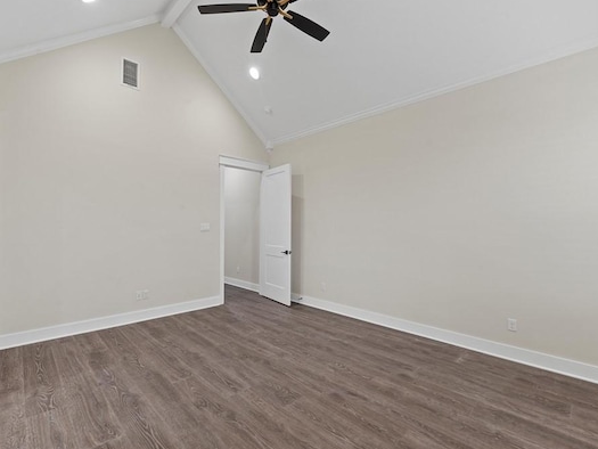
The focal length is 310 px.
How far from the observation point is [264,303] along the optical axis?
16.7ft

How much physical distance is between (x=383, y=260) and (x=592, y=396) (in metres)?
2.15

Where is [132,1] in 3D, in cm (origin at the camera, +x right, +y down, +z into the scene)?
(-193, -258, 346)

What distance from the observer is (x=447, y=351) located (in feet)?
11.0

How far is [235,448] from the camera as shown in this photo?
177 cm

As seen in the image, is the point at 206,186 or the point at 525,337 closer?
the point at 525,337

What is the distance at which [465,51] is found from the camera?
3254 millimetres

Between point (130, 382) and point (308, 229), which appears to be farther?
point (308, 229)

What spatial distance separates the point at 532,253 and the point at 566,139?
3.48 feet

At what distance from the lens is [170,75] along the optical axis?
4.36 metres

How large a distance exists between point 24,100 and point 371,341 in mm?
4631

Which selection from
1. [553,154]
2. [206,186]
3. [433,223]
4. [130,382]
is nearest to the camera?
[130,382]

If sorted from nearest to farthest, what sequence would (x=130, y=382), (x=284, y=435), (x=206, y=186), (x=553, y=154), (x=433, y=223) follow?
(x=284, y=435) → (x=130, y=382) → (x=553, y=154) → (x=433, y=223) → (x=206, y=186)

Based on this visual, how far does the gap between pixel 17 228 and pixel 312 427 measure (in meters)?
3.48

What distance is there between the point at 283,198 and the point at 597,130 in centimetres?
359

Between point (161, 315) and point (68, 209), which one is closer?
point (68, 209)

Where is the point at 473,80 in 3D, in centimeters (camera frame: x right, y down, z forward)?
(182, -152, 345)

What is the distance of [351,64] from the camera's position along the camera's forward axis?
3.80 m

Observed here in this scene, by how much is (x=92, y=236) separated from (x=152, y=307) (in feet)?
3.98

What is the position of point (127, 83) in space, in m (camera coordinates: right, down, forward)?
(-2.27, -1.85, 3.91)

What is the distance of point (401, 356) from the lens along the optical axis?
320cm

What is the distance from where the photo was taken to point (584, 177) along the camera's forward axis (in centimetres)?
292

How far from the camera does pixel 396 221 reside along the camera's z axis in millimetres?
4070
